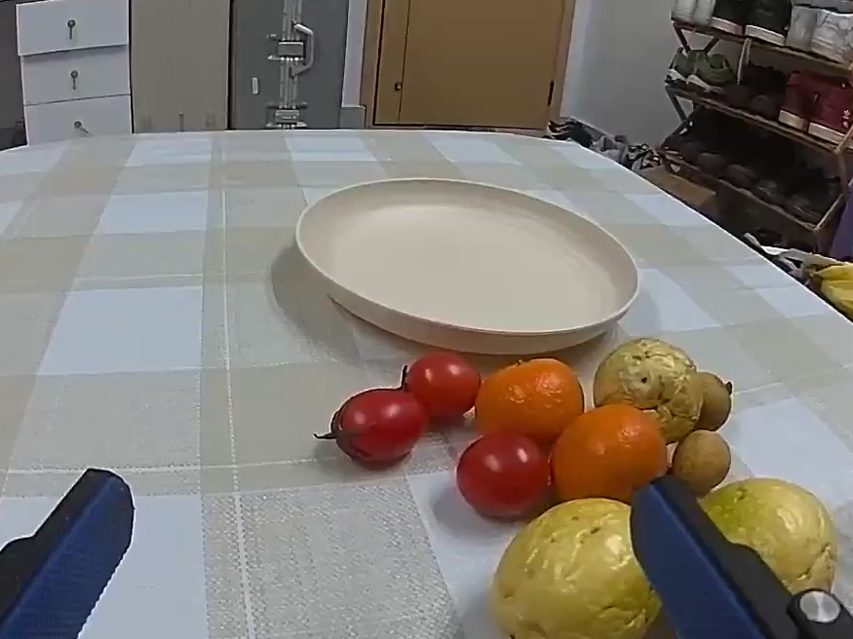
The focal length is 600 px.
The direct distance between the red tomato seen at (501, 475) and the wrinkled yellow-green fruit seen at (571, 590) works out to 73 millimeters.
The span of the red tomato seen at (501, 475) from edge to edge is 37 millimeters.
